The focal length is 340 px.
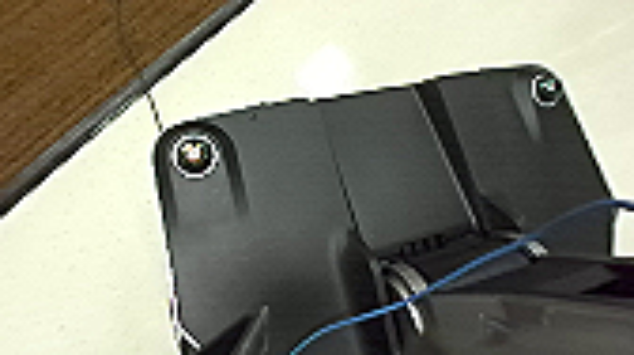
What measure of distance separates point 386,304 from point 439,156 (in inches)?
10.09

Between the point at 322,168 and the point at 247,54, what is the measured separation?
0.437 metres

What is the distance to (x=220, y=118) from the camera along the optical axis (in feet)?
1.459

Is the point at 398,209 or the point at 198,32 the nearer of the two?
the point at 398,209

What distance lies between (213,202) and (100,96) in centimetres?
44.2

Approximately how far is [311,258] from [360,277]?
0.211ft

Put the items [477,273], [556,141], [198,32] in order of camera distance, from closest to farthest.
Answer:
[477,273] → [556,141] → [198,32]

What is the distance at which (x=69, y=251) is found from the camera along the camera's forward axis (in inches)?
25.59

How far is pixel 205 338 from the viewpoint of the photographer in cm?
37.2

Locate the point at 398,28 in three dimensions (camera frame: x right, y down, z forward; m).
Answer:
(0.203, -0.373, 0.855)

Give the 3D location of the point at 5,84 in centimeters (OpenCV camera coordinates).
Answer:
(-58.8, -17.5, 64.6)

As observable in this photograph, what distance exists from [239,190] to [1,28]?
627 millimetres

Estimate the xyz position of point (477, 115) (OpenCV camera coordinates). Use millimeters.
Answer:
(247, -96, 528)

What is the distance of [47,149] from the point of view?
656 millimetres

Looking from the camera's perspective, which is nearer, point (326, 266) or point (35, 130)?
point (326, 266)

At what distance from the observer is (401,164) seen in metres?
0.510

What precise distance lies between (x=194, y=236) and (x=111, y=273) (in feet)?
1.194

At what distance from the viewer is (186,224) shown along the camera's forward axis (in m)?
0.416

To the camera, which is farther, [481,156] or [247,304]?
[481,156]

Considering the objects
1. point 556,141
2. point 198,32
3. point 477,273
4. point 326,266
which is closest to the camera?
point 477,273

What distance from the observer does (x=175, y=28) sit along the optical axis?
72.9cm

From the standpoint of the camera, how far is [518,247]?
1.138 feet

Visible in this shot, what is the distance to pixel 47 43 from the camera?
2.201 feet
